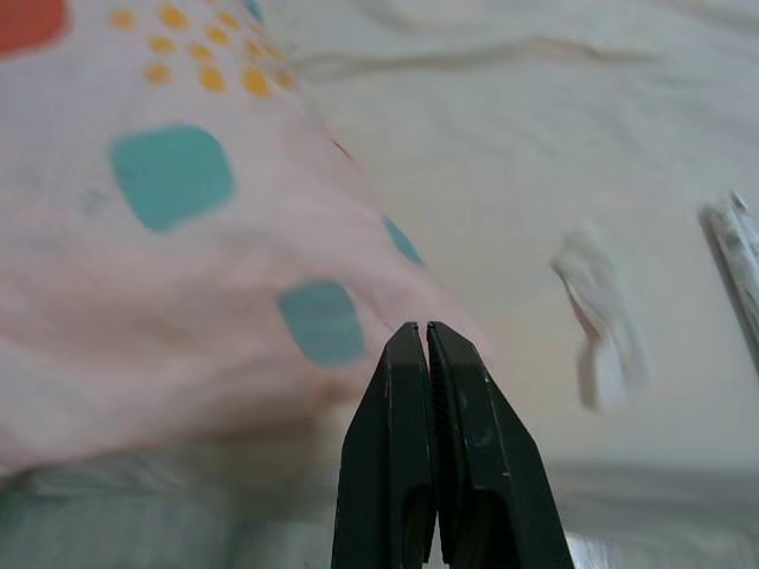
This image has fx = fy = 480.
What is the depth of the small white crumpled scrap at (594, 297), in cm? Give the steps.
True size ≈ 11.9 cm
Edge pixels: (579, 230), (619, 406)
Size in the image = √((619 - 579)² + (406 - 230)²) = 180 px
Distance = focal length · true size / size in the image = 480 · 11.9 / 180 = 31.7 cm
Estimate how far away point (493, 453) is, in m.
0.072
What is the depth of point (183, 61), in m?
0.216
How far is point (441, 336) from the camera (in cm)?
9.9
